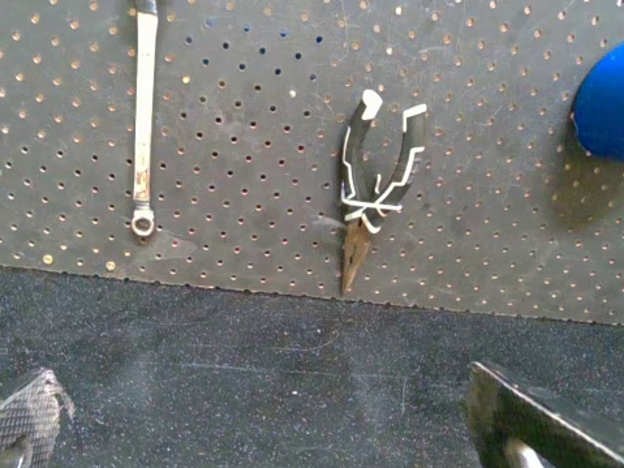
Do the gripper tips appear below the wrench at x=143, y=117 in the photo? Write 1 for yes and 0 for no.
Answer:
1.
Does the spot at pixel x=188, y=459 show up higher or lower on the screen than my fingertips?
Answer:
Lower.
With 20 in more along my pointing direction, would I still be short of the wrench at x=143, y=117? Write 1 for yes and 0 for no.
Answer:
0
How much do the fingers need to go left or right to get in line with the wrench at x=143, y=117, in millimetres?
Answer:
Left: 96 mm.
